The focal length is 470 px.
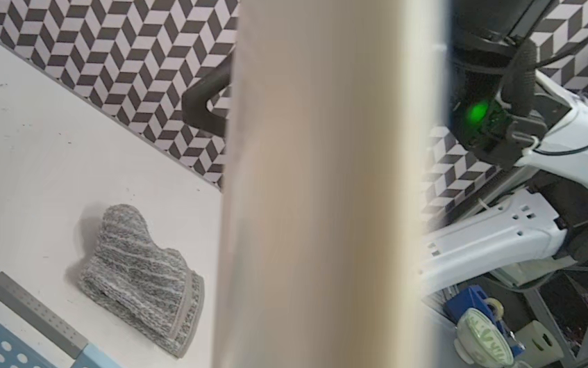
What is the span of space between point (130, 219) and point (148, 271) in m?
0.059

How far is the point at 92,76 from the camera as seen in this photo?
673 millimetres

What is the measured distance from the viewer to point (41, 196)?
468mm

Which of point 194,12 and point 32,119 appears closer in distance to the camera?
point 32,119

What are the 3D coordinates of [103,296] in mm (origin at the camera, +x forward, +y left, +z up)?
(433, 189, -106)

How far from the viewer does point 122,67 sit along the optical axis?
0.675 metres

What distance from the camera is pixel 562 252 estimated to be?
54.9cm

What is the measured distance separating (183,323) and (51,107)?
33.3cm

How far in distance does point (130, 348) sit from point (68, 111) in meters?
0.335

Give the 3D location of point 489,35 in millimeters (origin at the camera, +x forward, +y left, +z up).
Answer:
(352, -119, 88)

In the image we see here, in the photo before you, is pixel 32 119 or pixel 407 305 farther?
pixel 32 119

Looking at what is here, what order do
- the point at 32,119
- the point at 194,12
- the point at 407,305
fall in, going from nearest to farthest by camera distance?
the point at 407,305, the point at 32,119, the point at 194,12

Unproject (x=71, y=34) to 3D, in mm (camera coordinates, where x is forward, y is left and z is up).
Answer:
(641, 319, 201)

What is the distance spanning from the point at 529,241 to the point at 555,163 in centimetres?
10.3

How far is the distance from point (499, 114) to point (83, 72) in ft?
1.799

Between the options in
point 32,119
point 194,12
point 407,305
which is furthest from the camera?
point 194,12

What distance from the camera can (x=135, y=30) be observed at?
654 mm

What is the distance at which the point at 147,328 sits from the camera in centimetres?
44.3

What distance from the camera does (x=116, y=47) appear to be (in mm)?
661

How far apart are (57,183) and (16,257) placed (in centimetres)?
12.1

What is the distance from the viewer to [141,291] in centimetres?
45.9

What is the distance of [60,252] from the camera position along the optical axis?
437 millimetres
